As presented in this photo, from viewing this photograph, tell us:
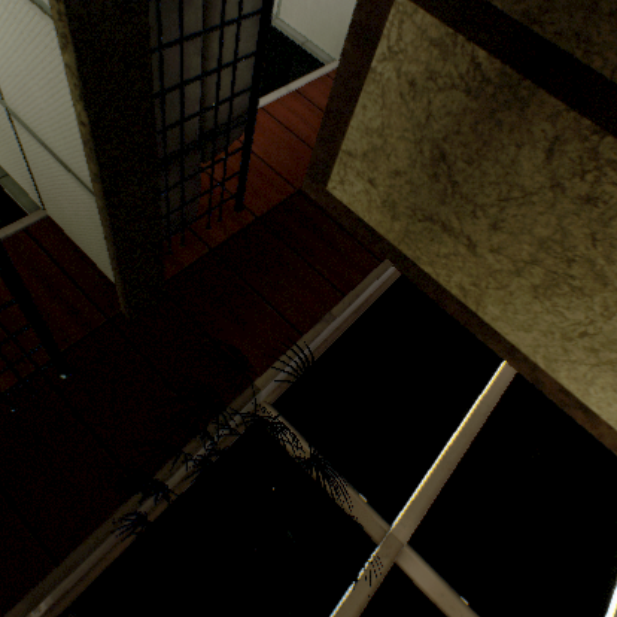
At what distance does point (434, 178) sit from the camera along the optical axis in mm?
3146

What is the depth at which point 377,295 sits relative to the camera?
402 cm

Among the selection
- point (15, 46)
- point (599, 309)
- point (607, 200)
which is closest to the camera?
point (15, 46)

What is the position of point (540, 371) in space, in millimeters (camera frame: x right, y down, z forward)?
(1734, 455, 3607)

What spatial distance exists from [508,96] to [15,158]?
10.4ft

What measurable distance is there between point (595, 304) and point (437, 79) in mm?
1682

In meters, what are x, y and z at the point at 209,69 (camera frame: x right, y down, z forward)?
(-0.56, -1.36, 2.59)

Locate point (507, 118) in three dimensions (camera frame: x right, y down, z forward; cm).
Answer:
(111, -107, 256)

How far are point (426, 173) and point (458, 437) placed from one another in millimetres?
1901

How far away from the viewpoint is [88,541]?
2.68 m

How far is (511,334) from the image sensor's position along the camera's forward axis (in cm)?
356

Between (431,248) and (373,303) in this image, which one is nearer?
(431,248)

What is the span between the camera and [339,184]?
150 inches

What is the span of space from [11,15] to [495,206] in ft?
8.92

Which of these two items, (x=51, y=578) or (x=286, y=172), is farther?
(x=286, y=172)

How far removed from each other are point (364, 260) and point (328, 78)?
2382 millimetres

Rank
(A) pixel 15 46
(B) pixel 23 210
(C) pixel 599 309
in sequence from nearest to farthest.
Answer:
(A) pixel 15 46
(C) pixel 599 309
(B) pixel 23 210

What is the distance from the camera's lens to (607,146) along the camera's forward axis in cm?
232

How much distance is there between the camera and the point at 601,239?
2646mm

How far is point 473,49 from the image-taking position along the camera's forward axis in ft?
8.04

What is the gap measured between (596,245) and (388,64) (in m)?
1.64

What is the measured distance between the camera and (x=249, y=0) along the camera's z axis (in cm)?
243

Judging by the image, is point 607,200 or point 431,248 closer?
point 607,200
